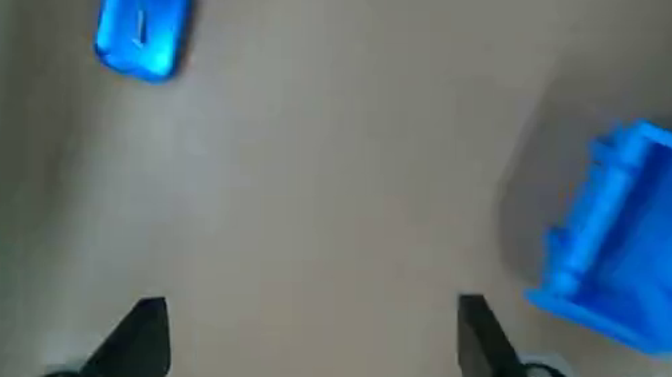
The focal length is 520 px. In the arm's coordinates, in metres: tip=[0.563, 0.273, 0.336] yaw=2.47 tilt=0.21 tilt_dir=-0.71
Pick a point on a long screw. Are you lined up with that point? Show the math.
Long screw: at (139, 28)
Where the gripper would land: (412, 141)
Offset right in the image ≈ -0.258 m
Offset up in the image ≈ 0.108 m
Image right, in the arm's axes = (cos(yaw), sin(yaw)) = (cos(2.47), sin(2.47)) = (-0.783, 0.622)
Image up, in the arm's axes = (-sin(yaw), cos(yaw)) = (-0.622, -0.783)
Move = offset right × image right + offset up × image up = -0.258 × (-0.783, 0.622) + 0.108 × (-0.622, -0.783) = (0.135, -0.245) m
Goal = tip + move = (0.563, 0.273) + (0.135, -0.245) = (0.698, 0.028) m
Distance to move = √(0.135² + (-0.245)²) = 0.280 m
Lined up (within 0.02 m)? 0.280 ≥ 0.02, so no
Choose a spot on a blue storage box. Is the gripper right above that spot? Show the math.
Blue storage box: at (652, 239)
Where the gripper would land: (412, 141)
Offset right in the image ≈ 0.206 m
Offset up in the image ≈ -0.083 m
Image right, in the arm's axes = (cos(yaw), sin(yaw)) = (cos(2.47), sin(2.47)) = (-0.783, 0.622)
Image up, in the arm's axes = (-sin(yaw), cos(yaw)) = (-0.622, -0.783)
Move = offset right × image right + offset up × image up = 0.206 × (-0.783, 0.622) + (-0.083) × (-0.622, -0.783) = (-0.110, 0.193) m
Goal = tip + move = (0.563, 0.273) + (-0.110, 0.193) = (0.453, 0.466) m
Distance to move = √((-0.110)² + 0.193²) = 0.222 m
Lined up (within 0.02 m)? 0.222 ≥ 0.02, so no
